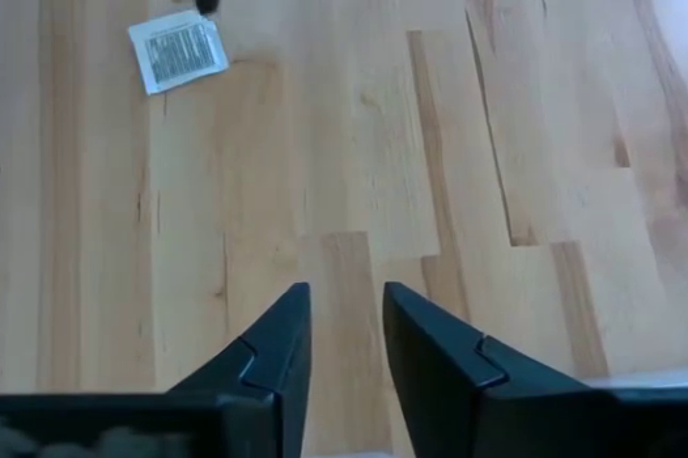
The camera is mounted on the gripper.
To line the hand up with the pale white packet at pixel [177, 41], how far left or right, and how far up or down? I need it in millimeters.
106 millimetres left, 77 millimetres up
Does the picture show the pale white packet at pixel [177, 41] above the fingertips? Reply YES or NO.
YES
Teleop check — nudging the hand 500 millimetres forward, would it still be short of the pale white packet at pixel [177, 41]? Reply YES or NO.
NO
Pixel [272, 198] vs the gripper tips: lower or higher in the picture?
higher
